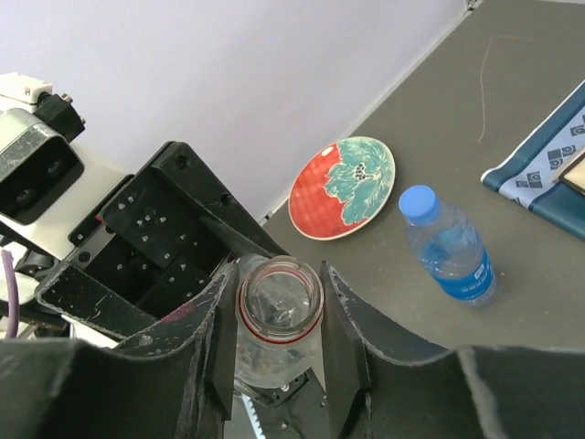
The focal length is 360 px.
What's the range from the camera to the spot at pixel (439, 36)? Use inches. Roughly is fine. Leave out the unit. 29
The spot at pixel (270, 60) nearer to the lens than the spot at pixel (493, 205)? no
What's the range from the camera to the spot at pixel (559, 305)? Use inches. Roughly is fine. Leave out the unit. 16
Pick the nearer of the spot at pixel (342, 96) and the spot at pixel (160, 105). spot at pixel (160, 105)
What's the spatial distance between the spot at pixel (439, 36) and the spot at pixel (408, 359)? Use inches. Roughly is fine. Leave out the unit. 33
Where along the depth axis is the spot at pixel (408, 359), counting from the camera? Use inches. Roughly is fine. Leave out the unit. 2
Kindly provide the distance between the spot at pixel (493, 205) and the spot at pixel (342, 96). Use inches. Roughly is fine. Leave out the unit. 16
